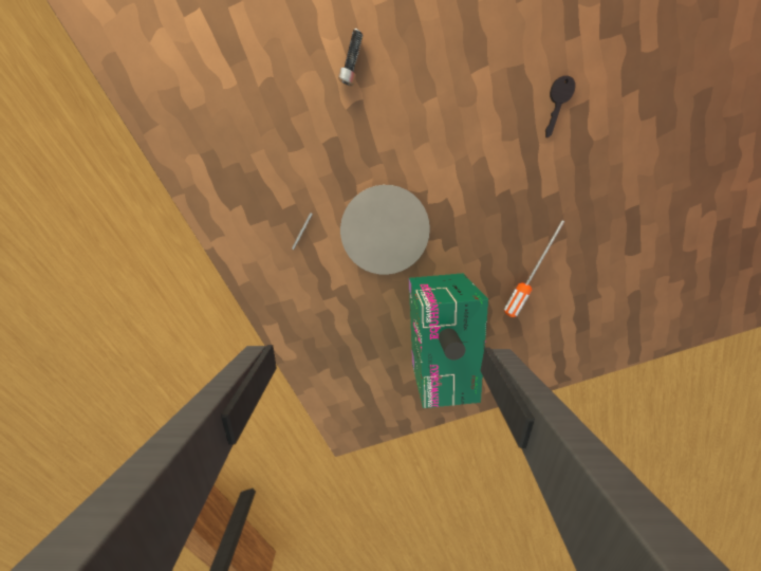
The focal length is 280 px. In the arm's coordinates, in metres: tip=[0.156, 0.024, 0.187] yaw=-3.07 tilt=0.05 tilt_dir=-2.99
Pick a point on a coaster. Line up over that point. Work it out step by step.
Coaster: pixel (385, 229)
Going straight down, the gripper lands at: (370, 230)
Offset right in the picture ~ 0.018 m
Offset up in the picture ~ 0.001 m
Picture right, in the arm's axes = (cos(yaw), sin(yaw)) = (cos(-3.07), sin(-3.07)) = (-0.997, -0.072)
Picture up, in the arm's axes = (-sin(yaw), cos(yaw)) = (0.072, -0.997)
Move = offset right * picture right + offset up * picture up = 0.018 * (-0.997, -0.072) + 0.001 * (0.072, -0.997) = (-0.018, -0.002) m
New position = tip + move = (0.156, 0.024) + (-0.018, -0.002) = (0.138, 0.022) m
Length of the move = sqrt((-0.018)**2 + (-0.002)**2) = 0.018 m
Lined up before the move (within 0.02 m)? 0.018 < 0.02, so yes
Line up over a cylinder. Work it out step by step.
Cylinder: pixel (451, 344)
Going straight down, the gripper lands at: (370, 230)
Offset right in the picture ~ 0.076 m
Offset up in the picture ~ -0.089 m
Picture right, in the arm's axes = (cos(yaw), sin(yaw)) = (cos(-3.07), sin(-3.07)) = (-0.997, -0.072)
Picture up, in the arm's axes = (-sin(yaw), cos(yaw)) = (0.072, -0.997)
Move = offset right * picture right + offset up * picture up = 0.076 * (-0.997, -0.072) + (-0.089) * (0.072, -0.997) = (-0.082, 0.083) m
New position = tip + move = (0.156, 0.024) + (-0.082, 0.083) = (0.074, 0.107) m
Length of the move = sqrt((-0.082)**2 + 0.083**2) = 0.117 m
Lined up before the move (within 0.02 m)? 0.117 >= 0.02, so no
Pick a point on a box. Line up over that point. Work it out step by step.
Box: pixel (438, 315)
Going straight down, the gripper lands at: (370, 230)
Offset right in the picture ~ 0.068 m
Offset up in the picture ~ -0.072 m
Picture right, in the arm's axes = (cos(yaw), sin(yaw)) = (cos(-3.07), sin(-3.07)) = (-0.997, -0.072)
Picture up, in the arm's axes = (-sin(yaw), cos(yaw)) = (0.072, -0.997)
Move = offset right * picture right + offset up * picture up = 0.068 * (-0.997, -0.072) + (-0.072) * (0.072, -0.997) = (-0.073, 0.067) m
New position = tip + move = (0.156, 0.024) + (-0.073, 0.067) = (0.083, 0.091) m
Length of the move = sqrt((-0.073)**2 + 0.067**2) = 0.099 m
Lined up before the move (within 0.02 m)? 0.099 >= 0.02, so no
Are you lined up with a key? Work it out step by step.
Key: pixel (559, 97)
Going straight down, the gripper lands at: (370, 230)
Offset right in the picture ~ 0.193 m
Offset up in the picture ~ 0.134 m
Picture right, in the arm's axes = (cos(yaw), sin(yaw)) = (cos(-3.07), sin(-3.07)) = (-0.997, -0.072)
Picture up, in the arm's axes = (-sin(yaw), cos(yaw)) = (0.072, -0.997)
Move = offset right * picture right + offset up * picture up = 0.193 * (-0.997, -0.072) + 0.134 * (0.072, -0.997) = (-0.183, -0.147) m
New position = tip + move = (0.156, 0.024) + (-0.183, -0.147) = (-0.027, -0.123) m
Length of the move = sqrt((-0.183)**2 + (-0.147)**2) = 0.235 m
Lined up (within 0.02 m)? 0.235 >= 0.02, so no
